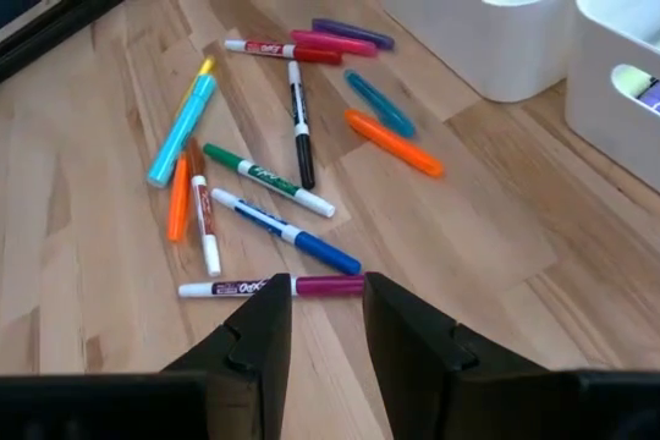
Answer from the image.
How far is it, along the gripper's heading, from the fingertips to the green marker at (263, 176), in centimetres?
19.6 cm
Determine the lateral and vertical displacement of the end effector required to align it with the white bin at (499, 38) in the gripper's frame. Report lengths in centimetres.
right by 10.3 cm, then up by 7.4 cm
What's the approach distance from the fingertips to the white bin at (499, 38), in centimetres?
14.3 cm
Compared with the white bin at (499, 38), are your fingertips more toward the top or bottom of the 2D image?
bottom
